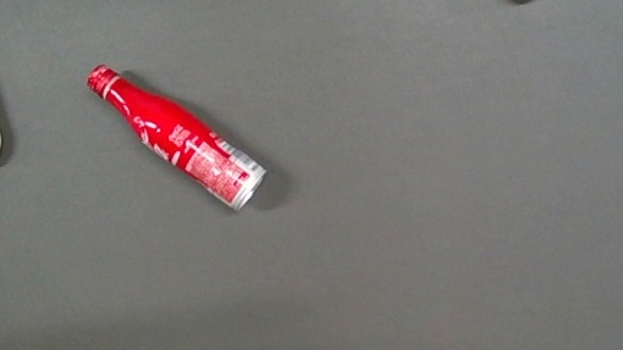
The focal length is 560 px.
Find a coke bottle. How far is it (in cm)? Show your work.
Location: (165, 126)
Endpoints: (90, 73), (252, 191)
Size in pixels = √((252 − 90)² + (191 − 73)²) = 200 px
Actual size ≈ 19.7 cm
Distance = focal length × actual size ÷ size in pixels = 560 × 19.7 ÷ 200 = 55.2 cm
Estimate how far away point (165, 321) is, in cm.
63.1
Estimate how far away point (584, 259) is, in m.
0.628
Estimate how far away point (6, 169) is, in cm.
58.4
